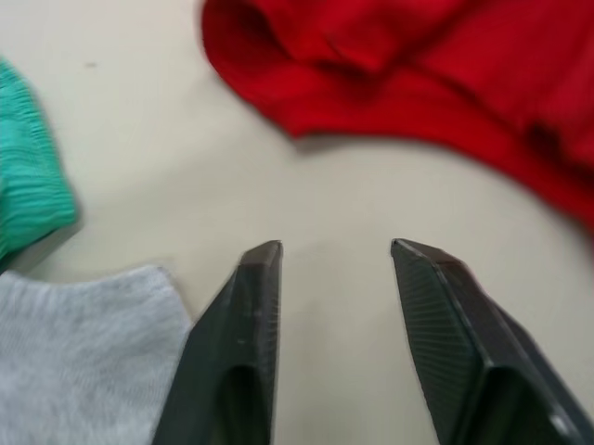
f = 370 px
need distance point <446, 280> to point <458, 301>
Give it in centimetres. 0.5 cm
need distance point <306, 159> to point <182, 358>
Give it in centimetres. 10.6 cm
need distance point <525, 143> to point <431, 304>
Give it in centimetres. 10.2 cm
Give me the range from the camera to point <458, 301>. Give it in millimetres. 64 mm
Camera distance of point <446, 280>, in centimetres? 6.9 cm
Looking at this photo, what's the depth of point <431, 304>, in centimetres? 7.2 cm
